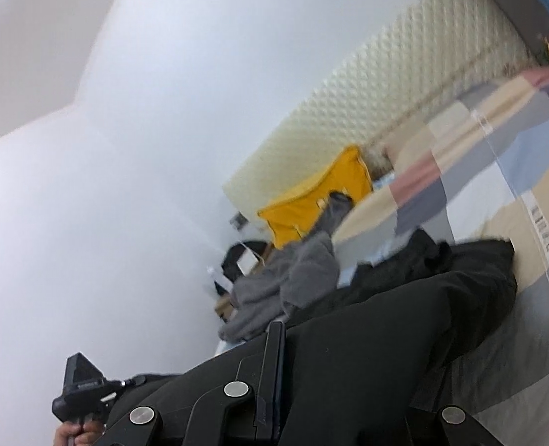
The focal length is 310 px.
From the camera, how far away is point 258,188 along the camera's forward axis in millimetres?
1664

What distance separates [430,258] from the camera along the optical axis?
42.8 cm

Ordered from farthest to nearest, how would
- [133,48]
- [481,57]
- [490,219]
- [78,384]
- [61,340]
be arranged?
[133,48] → [61,340] → [481,57] → [490,219] → [78,384]

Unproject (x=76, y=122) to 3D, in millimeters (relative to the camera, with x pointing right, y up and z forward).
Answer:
(-1540, 816, 1913)

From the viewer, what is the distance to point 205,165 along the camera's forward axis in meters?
1.85

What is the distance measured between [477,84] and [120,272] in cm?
203.1

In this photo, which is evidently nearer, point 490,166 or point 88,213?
point 490,166

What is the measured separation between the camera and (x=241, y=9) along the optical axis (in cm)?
128.1

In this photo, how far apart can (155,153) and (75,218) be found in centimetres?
69.6

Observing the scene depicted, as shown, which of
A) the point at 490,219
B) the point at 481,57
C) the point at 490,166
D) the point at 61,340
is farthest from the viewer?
the point at 61,340

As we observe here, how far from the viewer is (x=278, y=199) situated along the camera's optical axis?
156.8cm

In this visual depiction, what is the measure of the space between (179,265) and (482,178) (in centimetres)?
175.7

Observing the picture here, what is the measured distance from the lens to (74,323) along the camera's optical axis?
4.233 ft

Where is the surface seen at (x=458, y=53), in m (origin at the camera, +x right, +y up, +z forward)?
(0.742, 0.732, 0.952)

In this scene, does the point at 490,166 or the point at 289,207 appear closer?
the point at 490,166

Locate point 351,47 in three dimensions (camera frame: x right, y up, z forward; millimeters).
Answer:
(337, 816, 1201)

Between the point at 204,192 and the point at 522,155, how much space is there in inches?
69.56

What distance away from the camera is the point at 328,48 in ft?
4.08

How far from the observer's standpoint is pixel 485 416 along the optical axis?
0.807 ft

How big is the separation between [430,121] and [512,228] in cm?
72.8

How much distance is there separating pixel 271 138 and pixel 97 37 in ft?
4.97

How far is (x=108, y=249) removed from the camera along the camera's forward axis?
164.4 centimetres

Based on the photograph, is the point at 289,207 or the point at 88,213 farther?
the point at 88,213
